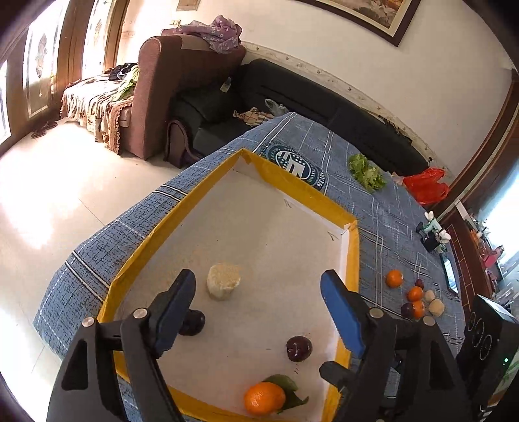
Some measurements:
how wide would u say the pale beige cylindrical chunk @ [223, 281] is
Measure in centimetres.
Answer: 2.9
Given the yellow-rimmed white cardboard tray @ [291, 186] and the pale beige cylindrical chunk @ [223, 281], return the one farther from the camera.
Answer: yellow-rimmed white cardboard tray
